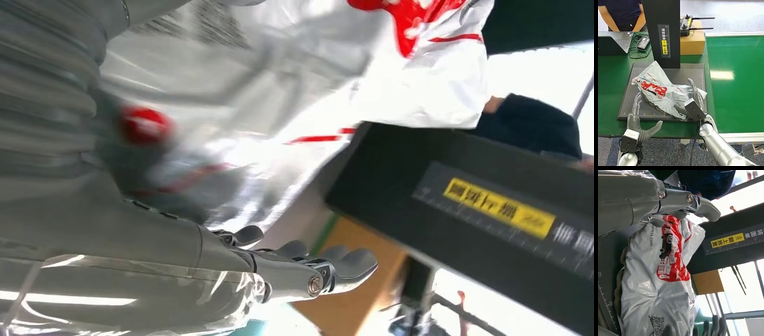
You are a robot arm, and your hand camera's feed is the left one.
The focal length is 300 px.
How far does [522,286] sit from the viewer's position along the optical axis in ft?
0.908
